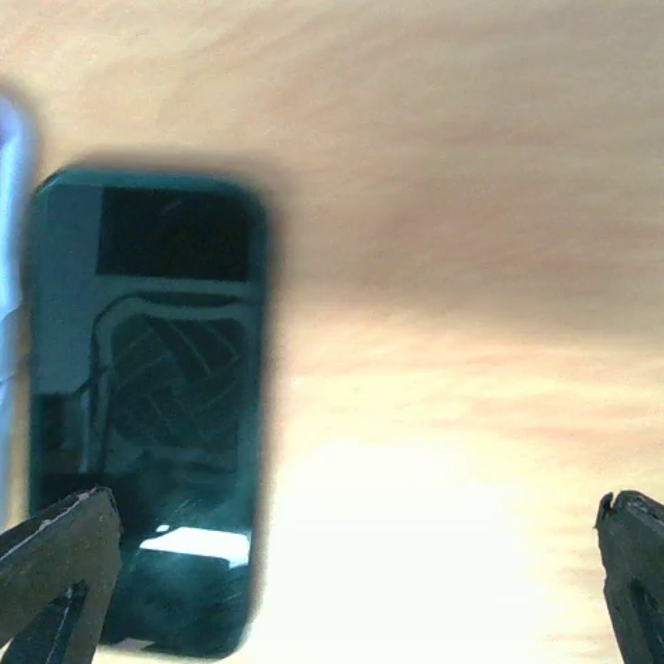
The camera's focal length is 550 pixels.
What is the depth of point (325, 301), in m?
0.17
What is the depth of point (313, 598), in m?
0.18
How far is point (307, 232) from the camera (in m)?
0.17
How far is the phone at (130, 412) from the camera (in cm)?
17.5
